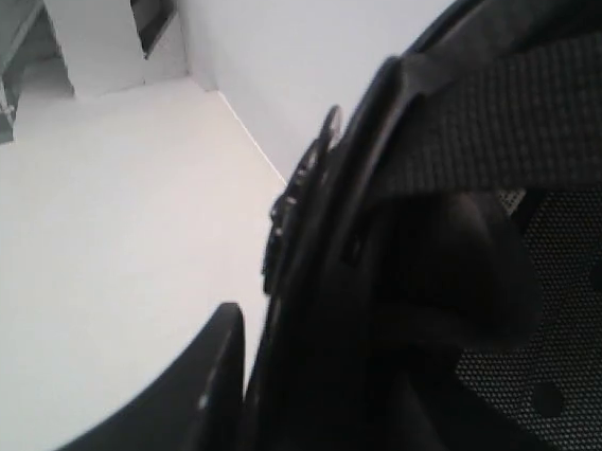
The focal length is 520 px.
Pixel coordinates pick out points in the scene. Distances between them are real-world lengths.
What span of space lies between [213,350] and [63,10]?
1.972 m

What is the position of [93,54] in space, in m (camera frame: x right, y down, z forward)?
(-0.753, -0.623, 1.890)

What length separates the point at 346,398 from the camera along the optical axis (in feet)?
0.280

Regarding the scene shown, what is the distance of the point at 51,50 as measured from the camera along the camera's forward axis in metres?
2.267

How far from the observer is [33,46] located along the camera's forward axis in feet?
7.252

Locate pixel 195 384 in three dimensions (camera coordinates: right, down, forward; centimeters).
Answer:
(-1.6, 2.5, 8.3)

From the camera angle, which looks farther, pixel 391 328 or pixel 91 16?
pixel 91 16

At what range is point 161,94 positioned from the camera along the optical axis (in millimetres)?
1952

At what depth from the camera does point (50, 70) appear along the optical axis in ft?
7.043

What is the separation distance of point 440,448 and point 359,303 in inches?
0.96

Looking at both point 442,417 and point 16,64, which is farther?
point 16,64

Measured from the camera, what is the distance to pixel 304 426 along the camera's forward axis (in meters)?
0.085

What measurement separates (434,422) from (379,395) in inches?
0.70

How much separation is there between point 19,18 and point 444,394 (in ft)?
8.224

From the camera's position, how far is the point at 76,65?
1.885m

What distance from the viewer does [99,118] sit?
1.809 m

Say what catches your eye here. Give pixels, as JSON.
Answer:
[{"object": "black helmet", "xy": [391, 158]}, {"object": "webbing strap", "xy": [518, 106]}]

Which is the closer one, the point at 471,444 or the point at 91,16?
the point at 471,444
